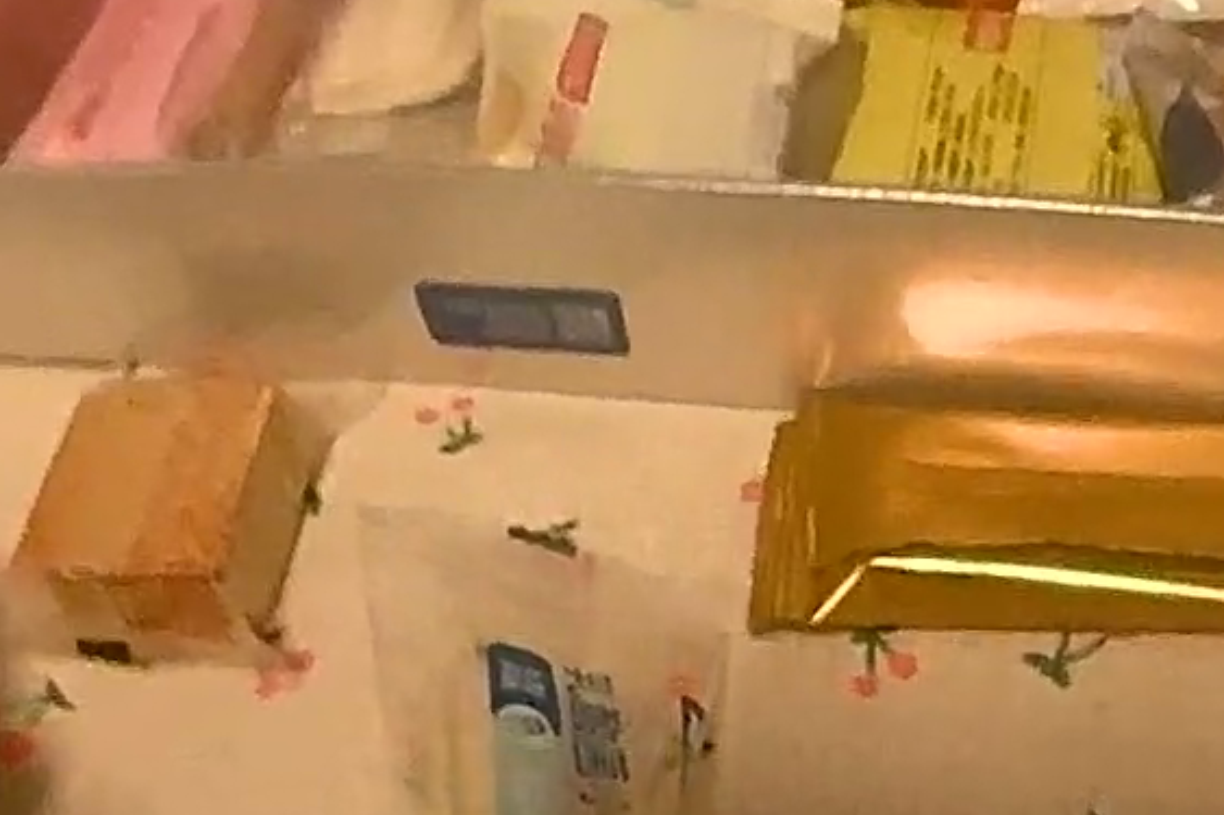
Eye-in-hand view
Based on this photo, what's the distance between the tan wafer packet seen at 164,513 and the gold bar packet seen at 1127,529?
[A] 14 centimeters
[B] 21 centimeters
[C] 34 centimeters
[D] 9 centimeters
[A]
8 centimeters wide hole, the tan wafer packet seen at 164,513 pass or not
[A] No
[B] Yes
[B]
